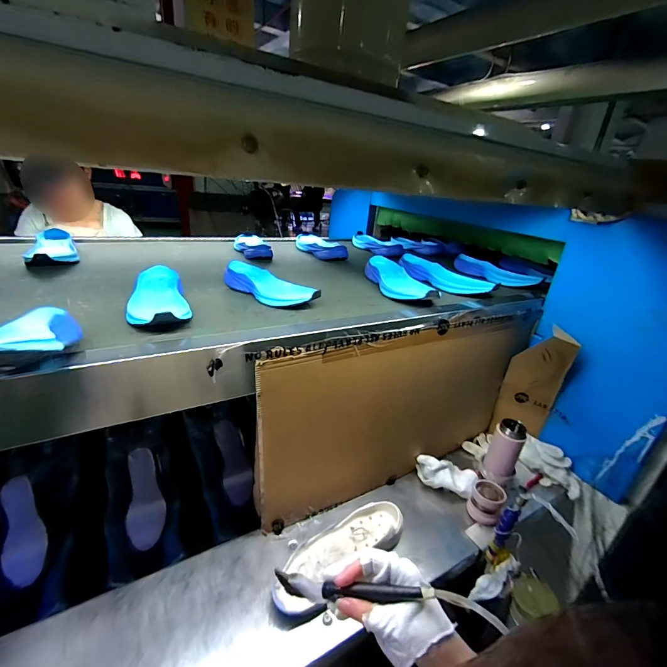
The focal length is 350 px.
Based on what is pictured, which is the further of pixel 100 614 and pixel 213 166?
pixel 100 614

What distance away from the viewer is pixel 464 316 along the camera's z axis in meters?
0.758

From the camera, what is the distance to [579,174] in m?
0.600

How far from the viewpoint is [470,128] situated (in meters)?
0.813

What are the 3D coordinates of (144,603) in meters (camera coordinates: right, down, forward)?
(-0.308, 0.441, 0.572)

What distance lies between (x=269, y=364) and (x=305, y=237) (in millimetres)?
813

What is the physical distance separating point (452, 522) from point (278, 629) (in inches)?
16.29

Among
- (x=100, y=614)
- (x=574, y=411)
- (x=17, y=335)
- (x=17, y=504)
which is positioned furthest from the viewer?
(x=574, y=411)

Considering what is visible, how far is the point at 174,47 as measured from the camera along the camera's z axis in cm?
28.5

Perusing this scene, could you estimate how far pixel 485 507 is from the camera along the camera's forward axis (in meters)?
0.759

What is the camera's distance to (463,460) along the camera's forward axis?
966 mm

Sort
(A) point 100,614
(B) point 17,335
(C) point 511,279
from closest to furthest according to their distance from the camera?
1. (B) point 17,335
2. (A) point 100,614
3. (C) point 511,279

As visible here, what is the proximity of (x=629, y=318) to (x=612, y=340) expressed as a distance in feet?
0.207

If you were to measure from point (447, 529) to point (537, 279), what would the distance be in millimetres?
726

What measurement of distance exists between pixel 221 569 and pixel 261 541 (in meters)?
0.085

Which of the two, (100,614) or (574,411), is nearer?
(100,614)

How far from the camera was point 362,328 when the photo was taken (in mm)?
617

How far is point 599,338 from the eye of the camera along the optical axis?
2.701 ft

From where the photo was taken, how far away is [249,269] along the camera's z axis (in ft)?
2.448

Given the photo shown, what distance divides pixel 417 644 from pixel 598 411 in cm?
78.0

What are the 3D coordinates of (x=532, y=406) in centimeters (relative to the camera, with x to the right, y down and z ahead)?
(54.2, 19.9, 95.4)

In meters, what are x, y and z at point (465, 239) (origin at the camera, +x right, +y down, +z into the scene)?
(0.458, -0.327, 1.221)

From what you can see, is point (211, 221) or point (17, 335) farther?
point (211, 221)
